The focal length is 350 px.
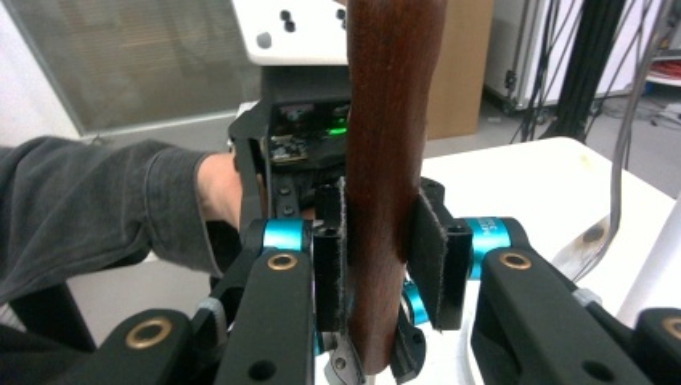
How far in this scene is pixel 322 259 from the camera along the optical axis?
73 millimetres

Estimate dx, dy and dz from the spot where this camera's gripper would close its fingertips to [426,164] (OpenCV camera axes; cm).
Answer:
(13.3, -5.2, 46.4)

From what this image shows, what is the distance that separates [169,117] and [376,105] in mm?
2921

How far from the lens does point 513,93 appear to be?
6.694ft

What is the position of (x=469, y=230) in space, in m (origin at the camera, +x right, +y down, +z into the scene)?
(0.027, 0.008, 0.071)

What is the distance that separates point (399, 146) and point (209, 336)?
53 mm

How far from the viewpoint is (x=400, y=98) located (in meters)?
0.072

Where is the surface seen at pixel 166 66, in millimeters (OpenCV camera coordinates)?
(-1230, -888, 2454)

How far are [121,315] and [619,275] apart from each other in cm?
142.3

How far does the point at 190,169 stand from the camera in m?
0.244

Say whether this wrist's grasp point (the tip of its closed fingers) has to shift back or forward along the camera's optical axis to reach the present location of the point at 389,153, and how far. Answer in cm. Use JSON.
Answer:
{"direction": "back", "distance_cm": 3.5}

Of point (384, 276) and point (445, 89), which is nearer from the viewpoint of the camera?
point (384, 276)

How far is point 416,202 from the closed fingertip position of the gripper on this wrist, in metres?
0.028

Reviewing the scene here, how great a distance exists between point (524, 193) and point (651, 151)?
1870 mm

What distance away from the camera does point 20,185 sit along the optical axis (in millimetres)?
256

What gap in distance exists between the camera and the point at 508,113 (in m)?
2.159

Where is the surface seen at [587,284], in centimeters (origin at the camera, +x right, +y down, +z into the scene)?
(25.0, 9.4, 35.1)

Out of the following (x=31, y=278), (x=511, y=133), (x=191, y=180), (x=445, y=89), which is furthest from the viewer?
(x=511, y=133)

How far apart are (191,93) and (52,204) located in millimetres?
2600

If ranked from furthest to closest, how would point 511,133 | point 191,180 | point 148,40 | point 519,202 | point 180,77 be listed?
1. point 180,77
2. point 148,40
3. point 511,133
4. point 519,202
5. point 191,180

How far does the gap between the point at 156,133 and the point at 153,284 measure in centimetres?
158.1

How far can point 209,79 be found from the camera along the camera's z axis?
8.450 feet

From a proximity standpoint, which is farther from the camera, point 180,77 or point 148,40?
point 180,77

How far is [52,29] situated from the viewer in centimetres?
219.0

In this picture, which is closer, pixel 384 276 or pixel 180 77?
pixel 384 276

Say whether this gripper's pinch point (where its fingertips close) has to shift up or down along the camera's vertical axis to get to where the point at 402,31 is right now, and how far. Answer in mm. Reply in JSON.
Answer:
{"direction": "up", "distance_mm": 37}

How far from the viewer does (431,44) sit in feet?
0.226
